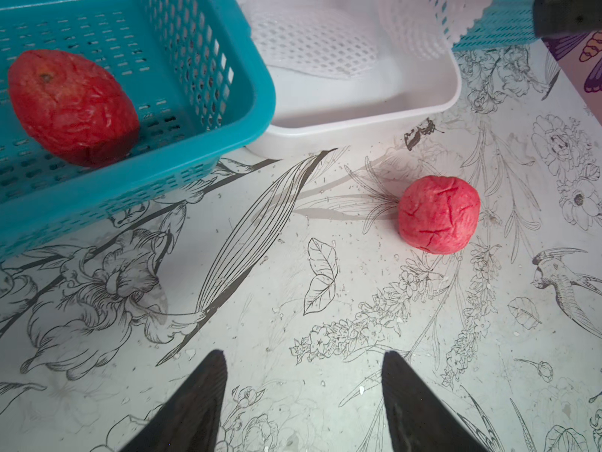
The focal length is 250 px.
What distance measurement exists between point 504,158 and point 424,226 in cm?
22.7

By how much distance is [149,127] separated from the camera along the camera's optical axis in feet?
0.74

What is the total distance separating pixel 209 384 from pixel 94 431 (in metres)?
0.17

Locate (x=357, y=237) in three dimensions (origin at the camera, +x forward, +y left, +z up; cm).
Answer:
(25.8, -5.7, -1.1)

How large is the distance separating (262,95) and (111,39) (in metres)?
0.20

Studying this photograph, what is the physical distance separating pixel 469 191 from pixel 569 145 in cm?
33.6

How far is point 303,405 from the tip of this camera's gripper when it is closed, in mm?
144

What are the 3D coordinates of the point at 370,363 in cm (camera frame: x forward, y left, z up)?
(23.1, -6.3, -11.7)

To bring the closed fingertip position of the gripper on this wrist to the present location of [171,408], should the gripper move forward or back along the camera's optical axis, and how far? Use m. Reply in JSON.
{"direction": "back", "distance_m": 0.028}

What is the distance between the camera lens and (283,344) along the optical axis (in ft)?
0.71

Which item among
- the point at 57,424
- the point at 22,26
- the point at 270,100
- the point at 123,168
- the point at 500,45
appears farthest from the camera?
the point at 500,45

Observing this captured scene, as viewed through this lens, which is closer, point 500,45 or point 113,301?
point 113,301

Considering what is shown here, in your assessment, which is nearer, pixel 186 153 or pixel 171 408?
pixel 171 408

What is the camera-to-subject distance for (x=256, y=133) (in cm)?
13.9

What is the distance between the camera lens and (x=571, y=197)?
0.36 metres

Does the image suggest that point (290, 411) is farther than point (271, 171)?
No

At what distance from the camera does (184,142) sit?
0.13 metres

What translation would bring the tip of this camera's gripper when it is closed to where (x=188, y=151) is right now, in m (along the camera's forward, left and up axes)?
(0.031, 0.058, 0.084)

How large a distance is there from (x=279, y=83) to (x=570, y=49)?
1.901 feet

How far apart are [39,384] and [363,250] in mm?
262

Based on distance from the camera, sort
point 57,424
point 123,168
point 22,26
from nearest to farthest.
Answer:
point 123,168 < point 57,424 < point 22,26

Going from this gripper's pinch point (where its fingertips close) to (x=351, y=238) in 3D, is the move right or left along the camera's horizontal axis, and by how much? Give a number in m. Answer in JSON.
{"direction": "right", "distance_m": 0.049}

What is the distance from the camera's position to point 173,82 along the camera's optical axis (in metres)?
0.24

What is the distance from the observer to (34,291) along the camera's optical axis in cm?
18.3

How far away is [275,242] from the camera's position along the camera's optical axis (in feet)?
0.77

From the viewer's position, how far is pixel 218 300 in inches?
8.34

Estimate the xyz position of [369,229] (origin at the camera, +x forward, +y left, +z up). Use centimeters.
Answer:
(26.3, -7.2, -0.4)
